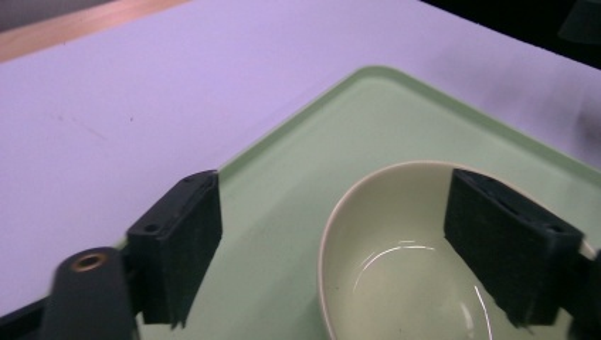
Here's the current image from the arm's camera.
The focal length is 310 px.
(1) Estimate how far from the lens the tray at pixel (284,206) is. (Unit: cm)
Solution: 20.1 centimeters
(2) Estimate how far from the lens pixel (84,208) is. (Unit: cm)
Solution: 18.7 centimeters
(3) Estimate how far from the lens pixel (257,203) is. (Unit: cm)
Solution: 20.0 centimeters
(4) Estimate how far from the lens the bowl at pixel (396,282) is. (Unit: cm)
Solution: 17.3 centimeters
